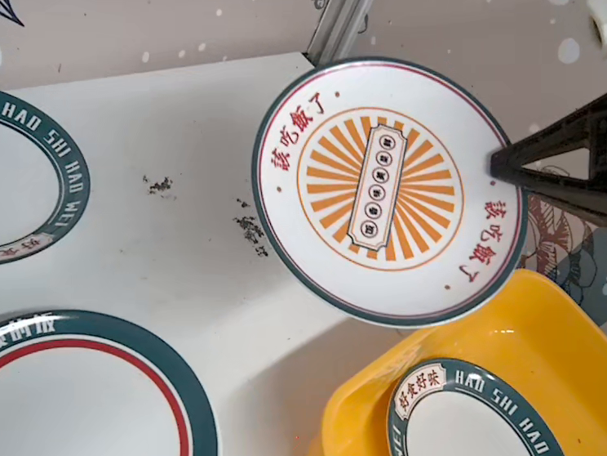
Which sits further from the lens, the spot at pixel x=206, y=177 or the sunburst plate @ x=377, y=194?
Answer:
the spot at pixel x=206, y=177
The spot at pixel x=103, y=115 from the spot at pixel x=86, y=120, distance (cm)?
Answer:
approximately 1.9 cm
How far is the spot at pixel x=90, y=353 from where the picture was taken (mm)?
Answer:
approximately 366 mm
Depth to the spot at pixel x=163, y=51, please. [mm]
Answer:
approximately 644 mm
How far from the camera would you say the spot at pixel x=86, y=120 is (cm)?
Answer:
approximately 52.7 cm
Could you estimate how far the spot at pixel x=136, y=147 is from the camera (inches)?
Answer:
approximately 21.0 in
